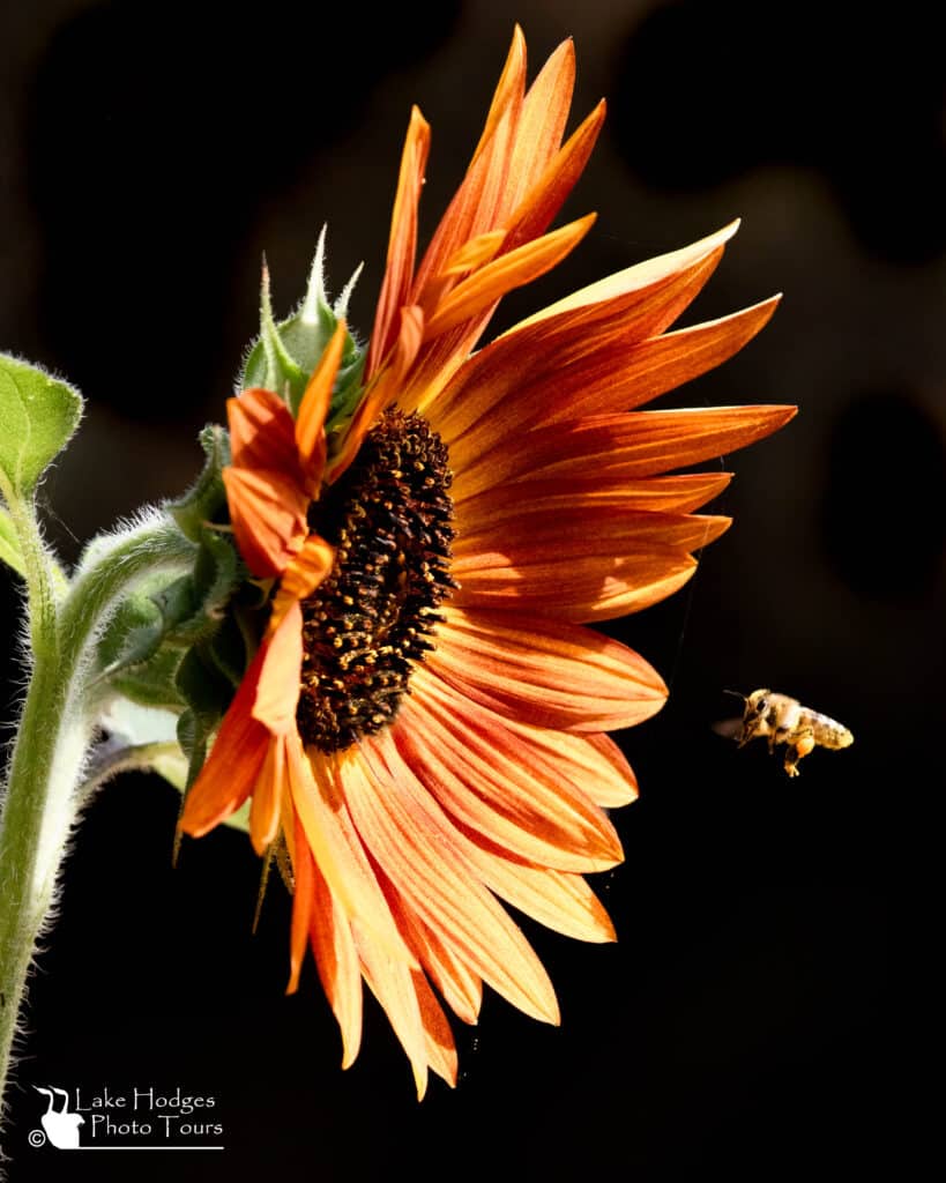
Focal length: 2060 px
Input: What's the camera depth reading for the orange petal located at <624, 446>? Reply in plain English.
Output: Estimated at 23.2 centimetres.
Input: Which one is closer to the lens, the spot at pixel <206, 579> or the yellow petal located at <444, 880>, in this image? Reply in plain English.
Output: The nearer one is the spot at pixel <206, 579>.
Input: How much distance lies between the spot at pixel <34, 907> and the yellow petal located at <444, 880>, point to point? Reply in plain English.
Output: Somewhere around 4.6 centimetres.
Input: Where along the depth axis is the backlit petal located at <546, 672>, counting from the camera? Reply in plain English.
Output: Depth: 24.5 centimetres.
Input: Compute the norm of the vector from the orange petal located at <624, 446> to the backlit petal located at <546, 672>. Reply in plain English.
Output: About 3.0 centimetres apart.
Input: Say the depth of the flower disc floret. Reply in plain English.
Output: Its depth is about 23.4 centimetres.
